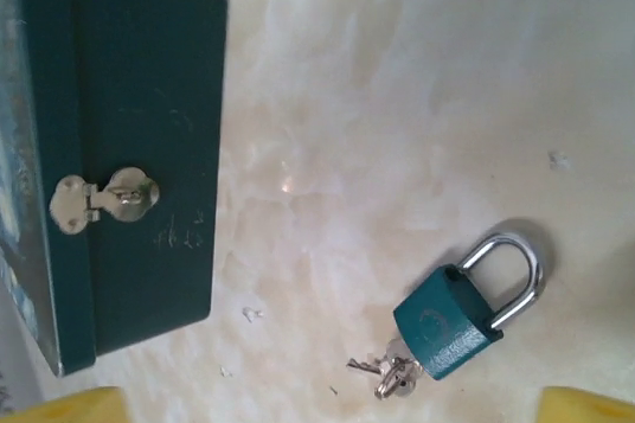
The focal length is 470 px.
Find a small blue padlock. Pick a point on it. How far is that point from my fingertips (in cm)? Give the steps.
Where the fingertips would meet: pixel (332, 410), depth ≈ 9.3 cm
Small blue padlock: pixel (446, 321), depth ≈ 12.6 cm
Ahead = object depth − fingertip depth = 12.6 − 9.3 = 3.3 cm
Right of the fingertips ≈ 3.1 cm
Down from the fingertips ≈ -1.2 cm
Straight-line distance = √(ahead² + right² + down²) = √(3.3² + 3.1² + (-1.2)²) = 4.7 cm
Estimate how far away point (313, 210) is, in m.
0.17
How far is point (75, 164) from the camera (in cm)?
16.7
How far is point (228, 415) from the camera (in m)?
0.26
